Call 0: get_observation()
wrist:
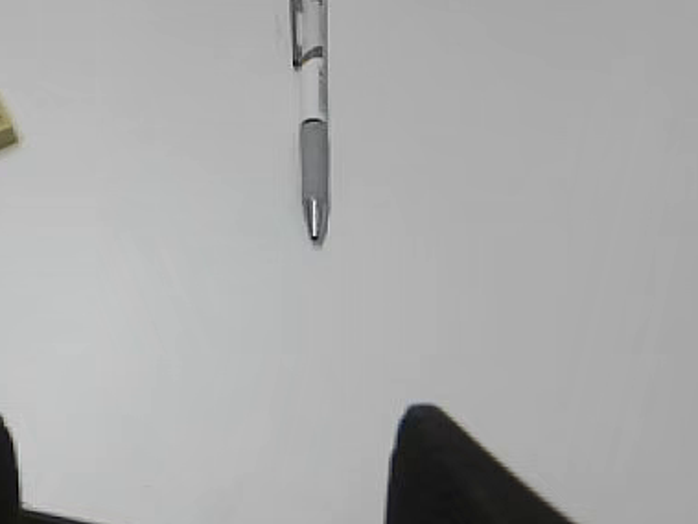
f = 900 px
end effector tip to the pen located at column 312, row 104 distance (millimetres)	293
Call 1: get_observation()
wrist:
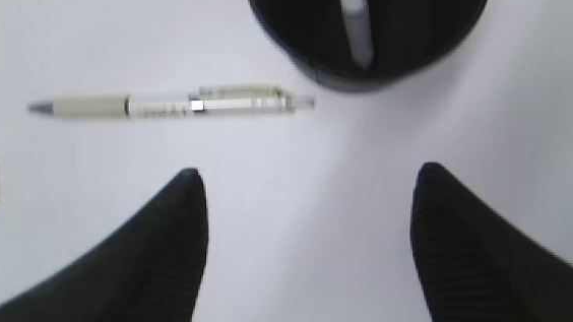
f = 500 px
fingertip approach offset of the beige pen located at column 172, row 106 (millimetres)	136
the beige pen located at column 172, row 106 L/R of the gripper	left
